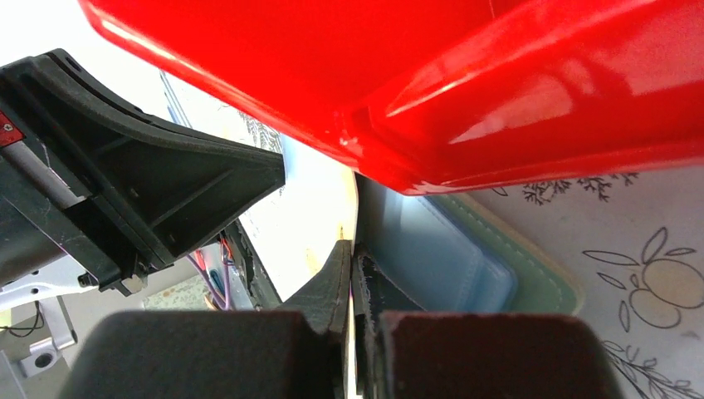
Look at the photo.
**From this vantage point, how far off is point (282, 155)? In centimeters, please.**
I'd estimate 20.4 centimeters.

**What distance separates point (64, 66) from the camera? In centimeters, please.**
Close to 15.1 centimeters.

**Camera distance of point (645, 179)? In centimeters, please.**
Its depth is about 6.8 centimeters.

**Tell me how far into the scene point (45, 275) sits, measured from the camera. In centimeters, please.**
33.9 centimeters from the camera.

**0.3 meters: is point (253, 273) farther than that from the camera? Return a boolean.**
true

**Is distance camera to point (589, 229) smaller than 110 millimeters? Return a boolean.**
true

